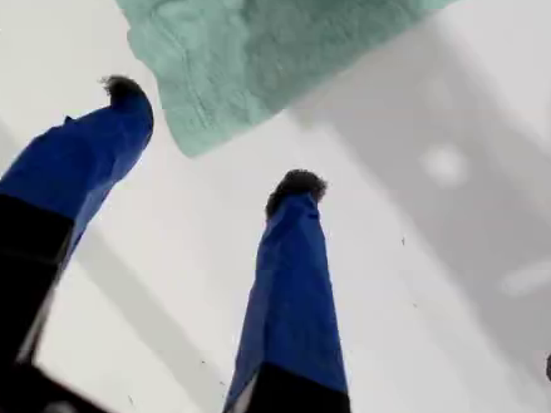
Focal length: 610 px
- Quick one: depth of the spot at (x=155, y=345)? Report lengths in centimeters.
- 32.5 centimeters
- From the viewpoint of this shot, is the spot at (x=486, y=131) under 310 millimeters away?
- yes
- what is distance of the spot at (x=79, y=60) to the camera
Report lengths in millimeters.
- 261 millimeters
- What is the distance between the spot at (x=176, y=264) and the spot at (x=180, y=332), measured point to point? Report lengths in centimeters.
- 4.2 centimeters
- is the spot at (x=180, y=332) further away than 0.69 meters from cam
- no
